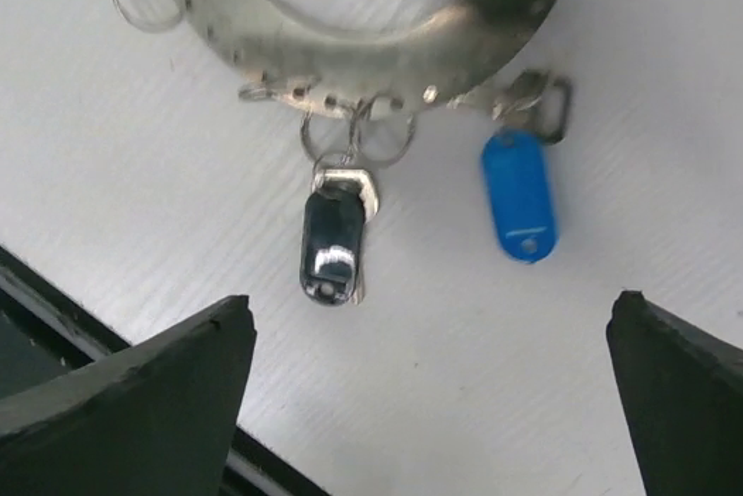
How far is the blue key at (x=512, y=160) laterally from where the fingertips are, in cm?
Estimate: 2.7 cm to the right.

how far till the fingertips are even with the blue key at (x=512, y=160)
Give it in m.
0.071 m forward.

